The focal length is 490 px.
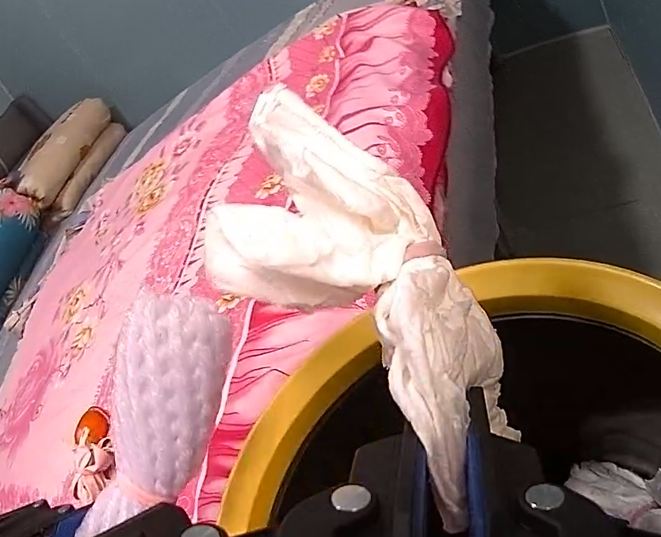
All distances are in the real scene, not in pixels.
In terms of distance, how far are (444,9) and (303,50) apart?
27.7 centimetres

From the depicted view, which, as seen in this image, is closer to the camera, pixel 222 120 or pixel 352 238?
pixel 352 238

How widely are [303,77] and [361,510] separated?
2.764 ft

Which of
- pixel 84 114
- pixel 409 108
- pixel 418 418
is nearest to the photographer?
pixel 418 418

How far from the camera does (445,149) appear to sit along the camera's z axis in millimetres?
530

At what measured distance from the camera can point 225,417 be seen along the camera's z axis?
1.308 feet

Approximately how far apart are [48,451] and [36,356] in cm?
40.1

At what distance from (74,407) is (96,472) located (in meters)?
0.264

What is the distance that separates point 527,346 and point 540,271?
0.043 m

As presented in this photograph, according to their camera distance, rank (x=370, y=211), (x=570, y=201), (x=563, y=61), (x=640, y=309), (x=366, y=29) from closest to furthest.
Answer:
(x=370, y=211) → (x=640, y=309) → (x=366, y=29) → (x=570, y=201) → (x=563, y=61)

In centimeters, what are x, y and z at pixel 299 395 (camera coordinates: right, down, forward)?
(-1.9, 6.9, 26.1)

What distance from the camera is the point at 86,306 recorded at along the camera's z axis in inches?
34.13

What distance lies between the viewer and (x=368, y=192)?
0.418 ft

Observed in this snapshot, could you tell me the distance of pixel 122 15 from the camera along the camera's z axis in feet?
5.832

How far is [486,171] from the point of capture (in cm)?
59.1

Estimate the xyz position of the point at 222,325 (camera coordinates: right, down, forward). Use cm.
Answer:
(-3.6, 1.8, 15.9)

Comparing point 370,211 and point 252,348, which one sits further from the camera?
point 252,348

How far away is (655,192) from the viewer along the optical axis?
81.7 centimetres

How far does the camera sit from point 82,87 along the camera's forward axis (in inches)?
83.68

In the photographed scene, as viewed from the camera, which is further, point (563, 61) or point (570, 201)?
point (563, 61)

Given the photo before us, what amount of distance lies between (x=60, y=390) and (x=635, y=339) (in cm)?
83.5

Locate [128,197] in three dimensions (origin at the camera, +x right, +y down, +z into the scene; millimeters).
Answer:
(-516, -175, 1149)

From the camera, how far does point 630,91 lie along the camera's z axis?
1.051m
